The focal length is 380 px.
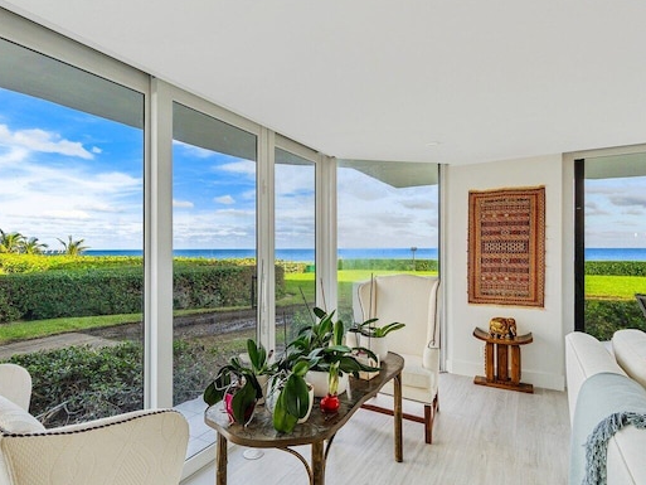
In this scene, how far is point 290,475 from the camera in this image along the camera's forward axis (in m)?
2.32

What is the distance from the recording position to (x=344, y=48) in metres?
1.69

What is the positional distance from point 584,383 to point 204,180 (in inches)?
89.0

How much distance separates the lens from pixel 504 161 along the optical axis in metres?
4.07

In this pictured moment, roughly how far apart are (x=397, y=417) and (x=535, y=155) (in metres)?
2.91

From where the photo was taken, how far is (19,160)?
5.05 feet

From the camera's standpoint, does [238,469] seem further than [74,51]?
Yes

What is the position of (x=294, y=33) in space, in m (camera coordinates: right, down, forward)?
(-0.12, -0.86, 1.56)

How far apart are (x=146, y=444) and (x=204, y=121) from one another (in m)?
2.14

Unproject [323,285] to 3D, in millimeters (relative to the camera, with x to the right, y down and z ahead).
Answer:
(-6, 439, 3935)

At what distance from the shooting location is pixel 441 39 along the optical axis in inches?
64.2

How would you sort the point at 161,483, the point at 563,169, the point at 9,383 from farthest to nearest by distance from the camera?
the point at 563,169, the point at 9,383, the point at 161,483

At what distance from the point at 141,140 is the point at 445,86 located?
1713mm

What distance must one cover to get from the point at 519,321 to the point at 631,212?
144 centimetres

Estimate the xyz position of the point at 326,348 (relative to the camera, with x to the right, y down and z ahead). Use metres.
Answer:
(0.02, 0.51, 1.86)

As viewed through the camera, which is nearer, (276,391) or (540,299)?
(276,391)

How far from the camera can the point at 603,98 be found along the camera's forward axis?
7.70ft

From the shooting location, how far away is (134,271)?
6.71 ft

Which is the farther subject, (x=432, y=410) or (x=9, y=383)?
(x=432, y=410)

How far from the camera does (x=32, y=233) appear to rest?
1.59 metres

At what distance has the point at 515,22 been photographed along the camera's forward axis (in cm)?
150

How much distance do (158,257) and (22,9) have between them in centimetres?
122

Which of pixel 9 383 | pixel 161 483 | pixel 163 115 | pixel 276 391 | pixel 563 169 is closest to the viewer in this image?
pixel 161 483
